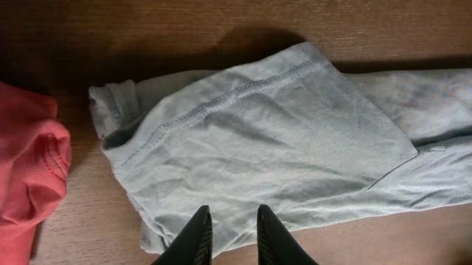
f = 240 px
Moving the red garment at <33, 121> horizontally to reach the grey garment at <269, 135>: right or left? Right.
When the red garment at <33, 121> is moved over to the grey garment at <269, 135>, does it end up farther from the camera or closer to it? Farther.
